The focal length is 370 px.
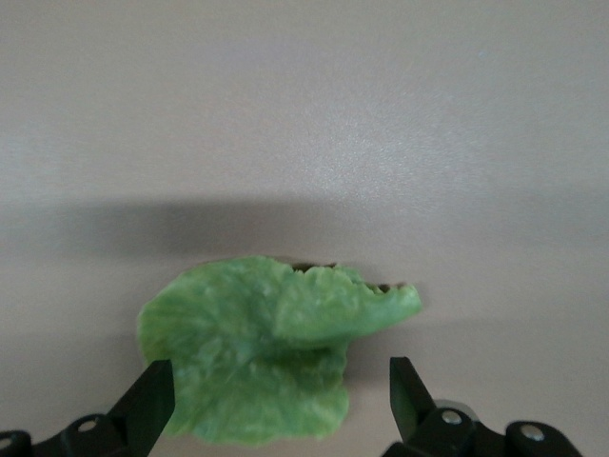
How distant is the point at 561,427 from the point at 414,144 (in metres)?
0.178

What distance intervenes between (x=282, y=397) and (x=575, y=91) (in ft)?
0.694

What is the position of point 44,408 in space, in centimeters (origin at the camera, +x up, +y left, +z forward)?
(-9.6, 14.1, 19.6)

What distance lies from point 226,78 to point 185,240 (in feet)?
0.274

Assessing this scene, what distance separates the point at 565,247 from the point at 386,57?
13.6cm

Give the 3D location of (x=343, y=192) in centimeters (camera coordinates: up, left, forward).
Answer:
(1.9, -1.8, 18.8)

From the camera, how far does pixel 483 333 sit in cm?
19.7

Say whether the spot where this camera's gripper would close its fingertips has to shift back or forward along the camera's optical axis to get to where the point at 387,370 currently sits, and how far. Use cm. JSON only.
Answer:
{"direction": "forward", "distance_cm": 3.4}

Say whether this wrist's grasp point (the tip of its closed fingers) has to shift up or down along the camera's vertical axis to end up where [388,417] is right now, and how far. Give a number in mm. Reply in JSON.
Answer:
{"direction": "down", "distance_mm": 43}

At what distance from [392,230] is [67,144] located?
0.556 ft

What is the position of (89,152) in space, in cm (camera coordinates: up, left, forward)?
(3.9, 10.9, 18.3)

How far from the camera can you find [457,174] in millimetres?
188

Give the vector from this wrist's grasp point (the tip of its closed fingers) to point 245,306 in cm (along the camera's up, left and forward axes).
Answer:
(2.4, 1.8, 1.0)

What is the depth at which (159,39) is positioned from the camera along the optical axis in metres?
0.178

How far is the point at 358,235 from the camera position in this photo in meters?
0.190

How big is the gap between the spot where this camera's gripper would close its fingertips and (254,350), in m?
0.019

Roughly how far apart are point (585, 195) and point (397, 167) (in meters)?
0.101

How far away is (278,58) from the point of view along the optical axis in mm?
180

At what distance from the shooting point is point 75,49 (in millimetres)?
177

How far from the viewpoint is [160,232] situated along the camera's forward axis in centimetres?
18.8

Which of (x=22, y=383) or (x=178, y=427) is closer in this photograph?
(x=178, y=427)

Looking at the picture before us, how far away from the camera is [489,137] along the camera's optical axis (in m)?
0.186

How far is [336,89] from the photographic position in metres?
0.182
